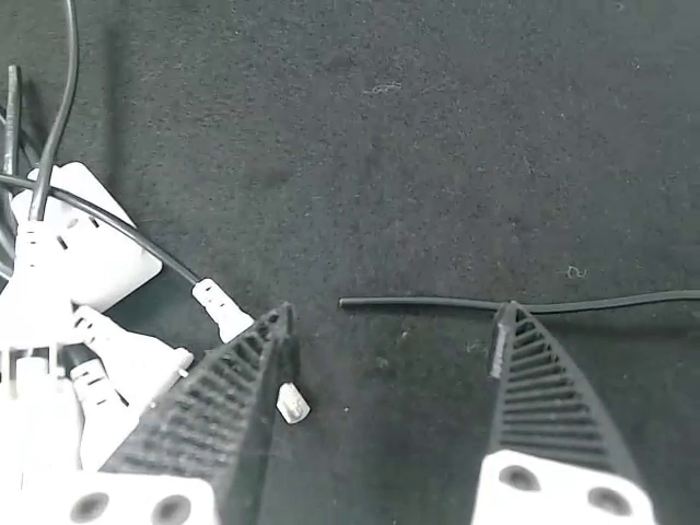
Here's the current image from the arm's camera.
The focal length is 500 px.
[INFO] farther from viewpoint point (x=161, y=51) vs point (x=178, y=397): Point (x=161, y=51)
[INFO] distance from camera to point (x=427, y=48): 213 millimeters
[INFO] lens-to-point (x=608, y=498) distance: 75 millimeters
[INFO] nearer item, point (x=678, y=282) vs point (x=81, y=137): Point (x=678, y=282)
[INFO] point (x=407, y=350) depth estimate: 167 millimeters
